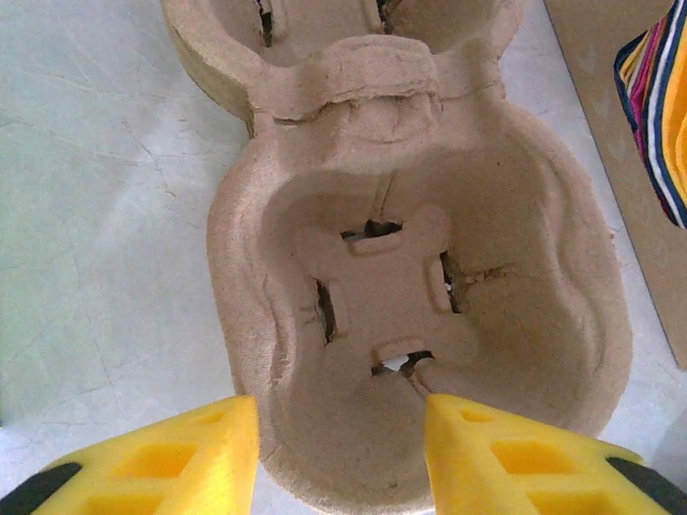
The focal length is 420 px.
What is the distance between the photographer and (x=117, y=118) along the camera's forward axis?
160 millimetres

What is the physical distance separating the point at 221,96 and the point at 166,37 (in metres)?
0.072

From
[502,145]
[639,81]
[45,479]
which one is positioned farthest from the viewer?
[639,81]

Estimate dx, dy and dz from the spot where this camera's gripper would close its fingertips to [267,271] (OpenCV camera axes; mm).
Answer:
(-18, -32, 11)

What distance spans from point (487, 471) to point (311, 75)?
0.098m

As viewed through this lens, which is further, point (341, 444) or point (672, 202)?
point (672, 202)

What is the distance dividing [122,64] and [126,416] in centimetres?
13.3

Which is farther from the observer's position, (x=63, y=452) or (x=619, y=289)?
(x=63, y=452)

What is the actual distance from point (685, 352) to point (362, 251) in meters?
0.161

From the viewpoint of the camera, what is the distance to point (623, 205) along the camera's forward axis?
19.6cm

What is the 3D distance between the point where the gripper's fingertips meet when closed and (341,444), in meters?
0.018

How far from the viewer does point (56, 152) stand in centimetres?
15.4

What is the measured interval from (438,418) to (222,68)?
0.316 ft

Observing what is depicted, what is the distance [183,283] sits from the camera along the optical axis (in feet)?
0.513

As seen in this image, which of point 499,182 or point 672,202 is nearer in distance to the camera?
point 499,182

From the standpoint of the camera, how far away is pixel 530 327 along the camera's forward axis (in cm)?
12.3

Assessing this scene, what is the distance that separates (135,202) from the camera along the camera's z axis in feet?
0.516

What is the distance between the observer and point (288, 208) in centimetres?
12.0

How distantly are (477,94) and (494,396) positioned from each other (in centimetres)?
8.8

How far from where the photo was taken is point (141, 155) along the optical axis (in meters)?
0.160

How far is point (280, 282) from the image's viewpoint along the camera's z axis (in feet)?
0.351

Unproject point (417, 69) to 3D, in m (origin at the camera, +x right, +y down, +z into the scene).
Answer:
(0.021, -0.051, 0.113)

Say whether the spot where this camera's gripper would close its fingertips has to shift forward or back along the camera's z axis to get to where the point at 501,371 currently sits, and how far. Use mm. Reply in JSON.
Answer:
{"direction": "forward", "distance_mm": 37}

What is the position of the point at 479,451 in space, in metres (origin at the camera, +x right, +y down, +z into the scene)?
(0.022, 0.030, 0.066)

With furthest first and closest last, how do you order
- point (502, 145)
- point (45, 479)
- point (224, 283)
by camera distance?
1. point (502, 145)
2. point (224, 283)
3. point (45, 479)

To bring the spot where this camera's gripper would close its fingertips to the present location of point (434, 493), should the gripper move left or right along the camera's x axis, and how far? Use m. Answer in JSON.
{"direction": "right", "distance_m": 0.019}

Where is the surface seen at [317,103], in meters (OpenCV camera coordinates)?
(-0.005, -0.040, 0.109)
